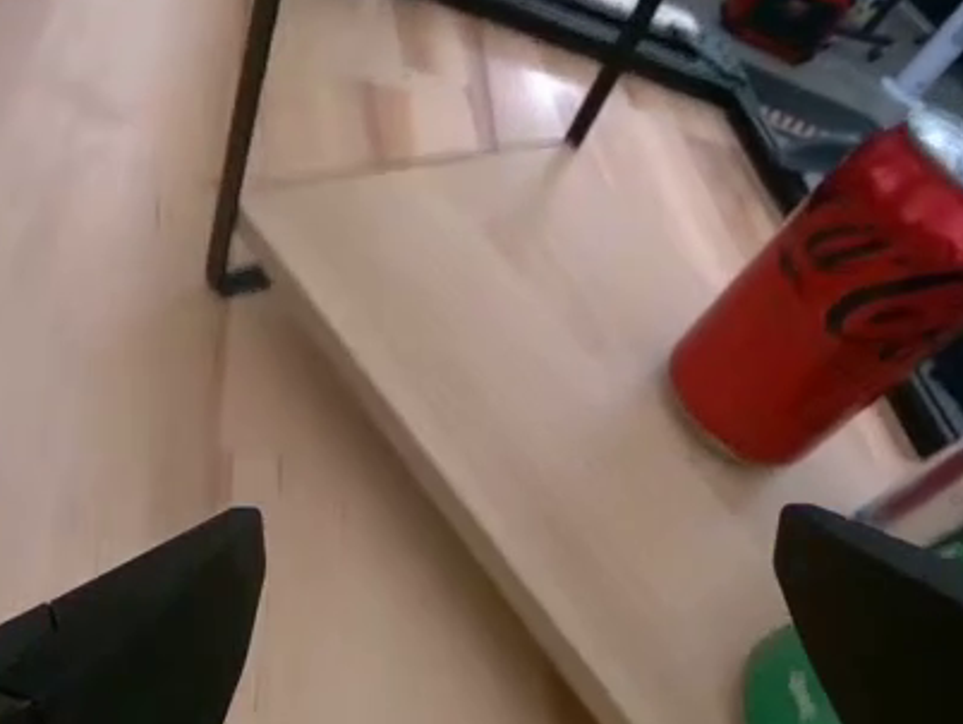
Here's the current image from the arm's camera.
In this view, is the red can at <846, 288> located to the left of the fingertips? Reply YES or NO. Answer: NO
Moving the red can at <846, 288> horizontally to reach the board at <533, 375>: right or left? Answer: left
Will the fingertips stop short of the board at <533, 375> if the gripper is pushed forward 330 mm? Reply YES or NO. Answer: NO
